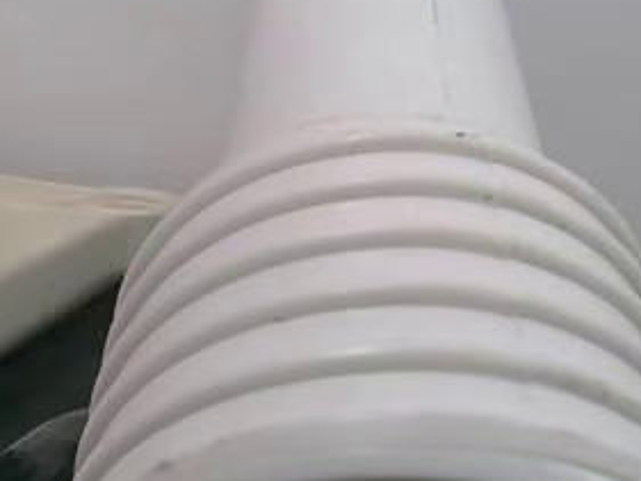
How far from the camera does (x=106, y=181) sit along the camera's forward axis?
0.56 m

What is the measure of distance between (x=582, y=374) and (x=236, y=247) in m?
0.02

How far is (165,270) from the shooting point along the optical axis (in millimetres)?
68

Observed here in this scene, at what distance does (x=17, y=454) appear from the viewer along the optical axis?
71mm

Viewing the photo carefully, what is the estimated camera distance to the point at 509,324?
5.8 centimetres

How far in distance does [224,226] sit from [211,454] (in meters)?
0.02

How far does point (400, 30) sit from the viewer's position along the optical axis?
0.296 ft

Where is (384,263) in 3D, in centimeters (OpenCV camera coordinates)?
(0.4, 0.2, 5.9)

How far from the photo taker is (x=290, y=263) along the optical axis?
62 mm

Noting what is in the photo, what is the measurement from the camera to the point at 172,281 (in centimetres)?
6.5

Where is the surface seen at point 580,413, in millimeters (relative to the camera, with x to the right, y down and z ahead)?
(15, 10, 55)

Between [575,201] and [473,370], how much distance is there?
1.9 cm

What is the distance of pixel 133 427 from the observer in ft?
0.19

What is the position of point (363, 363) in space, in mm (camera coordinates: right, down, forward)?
(3, 7, 54)

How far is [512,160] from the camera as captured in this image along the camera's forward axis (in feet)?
0.22
